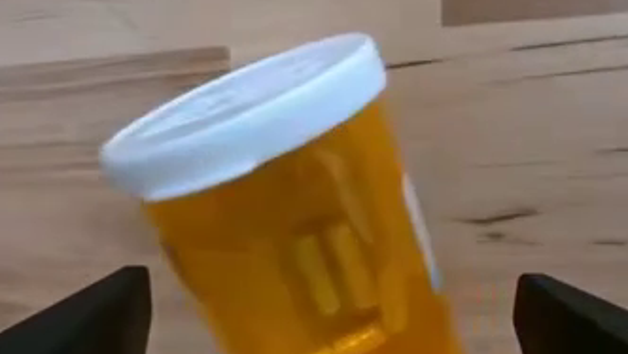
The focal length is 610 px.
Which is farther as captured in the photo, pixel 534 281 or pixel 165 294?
pixel 165 294

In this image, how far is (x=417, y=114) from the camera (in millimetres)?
115

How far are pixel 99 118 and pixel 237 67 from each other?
0.031 metres

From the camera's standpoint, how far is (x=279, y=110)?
0.265 ft

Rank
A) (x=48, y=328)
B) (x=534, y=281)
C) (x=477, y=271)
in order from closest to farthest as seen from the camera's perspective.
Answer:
(x=48, y=328) < (x=534, y=281) < (x=477, y=271)

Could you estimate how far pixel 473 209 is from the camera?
0.120m

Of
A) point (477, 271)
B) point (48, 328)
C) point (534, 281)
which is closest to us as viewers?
point (48, 328)

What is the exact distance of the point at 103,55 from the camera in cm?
11.7

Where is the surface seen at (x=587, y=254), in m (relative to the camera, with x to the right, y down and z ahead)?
(0.053, 0.015, 0.121)

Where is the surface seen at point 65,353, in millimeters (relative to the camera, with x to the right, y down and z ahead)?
(-30, 21, 71)

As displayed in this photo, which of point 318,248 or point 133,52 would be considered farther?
point 133,52

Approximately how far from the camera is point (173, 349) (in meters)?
0.139

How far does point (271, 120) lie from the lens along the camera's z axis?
0.265 feet

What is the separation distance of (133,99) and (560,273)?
9.1cm

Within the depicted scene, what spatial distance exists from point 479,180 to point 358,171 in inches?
1.42

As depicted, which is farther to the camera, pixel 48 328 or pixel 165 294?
pixel 165 294

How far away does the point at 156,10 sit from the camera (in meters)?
0.113

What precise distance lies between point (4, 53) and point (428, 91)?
0.083 meters

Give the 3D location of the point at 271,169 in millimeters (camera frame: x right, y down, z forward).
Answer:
(-6, -1, 87)

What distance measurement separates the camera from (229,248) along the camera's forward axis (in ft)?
0.304

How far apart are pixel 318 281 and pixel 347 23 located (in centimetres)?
4.7

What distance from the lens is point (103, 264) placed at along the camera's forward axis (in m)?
0.133
